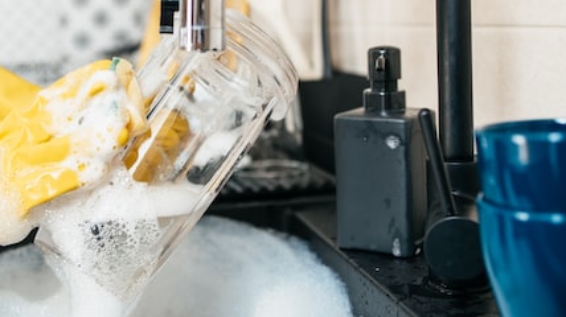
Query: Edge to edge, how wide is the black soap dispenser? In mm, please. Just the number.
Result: 74
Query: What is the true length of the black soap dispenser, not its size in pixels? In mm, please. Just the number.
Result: 168
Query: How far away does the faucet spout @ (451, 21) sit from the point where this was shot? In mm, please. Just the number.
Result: 938
